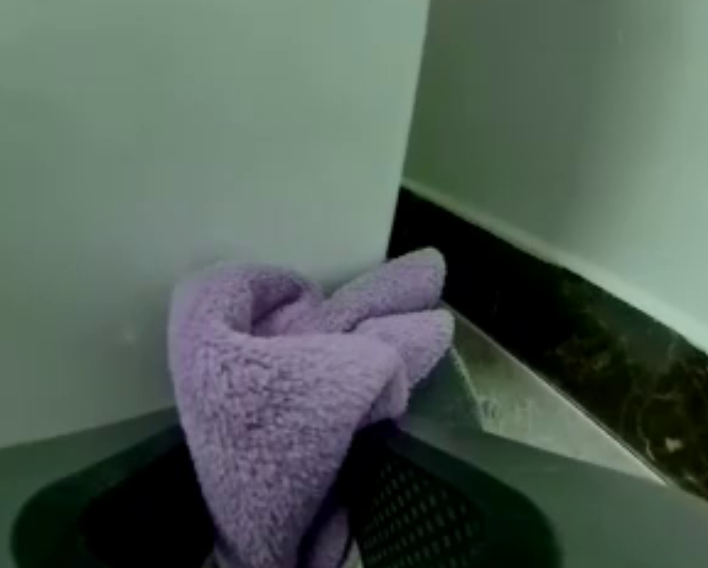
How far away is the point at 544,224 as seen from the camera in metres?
0.280

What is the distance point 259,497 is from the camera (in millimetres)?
73

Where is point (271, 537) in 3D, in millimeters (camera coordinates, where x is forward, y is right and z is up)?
(76, -16, -57)

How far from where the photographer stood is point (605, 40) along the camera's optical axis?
0.641 ft

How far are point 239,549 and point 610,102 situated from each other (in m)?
0.298

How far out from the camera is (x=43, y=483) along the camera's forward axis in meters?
0.045

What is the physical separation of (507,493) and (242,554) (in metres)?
0.061

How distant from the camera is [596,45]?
202 mm

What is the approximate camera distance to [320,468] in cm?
7.4

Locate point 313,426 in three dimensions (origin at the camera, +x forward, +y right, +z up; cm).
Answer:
(7.2, -0.7, -2.8)

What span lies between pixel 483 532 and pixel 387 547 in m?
0.036

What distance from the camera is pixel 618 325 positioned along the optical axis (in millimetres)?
235

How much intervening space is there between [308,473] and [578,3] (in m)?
0.308

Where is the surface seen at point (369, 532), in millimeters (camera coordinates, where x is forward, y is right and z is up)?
(90, 6, -64)

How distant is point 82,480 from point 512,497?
0.071 meters

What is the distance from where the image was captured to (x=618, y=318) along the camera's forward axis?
0.769ft

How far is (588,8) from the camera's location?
7.68 inches
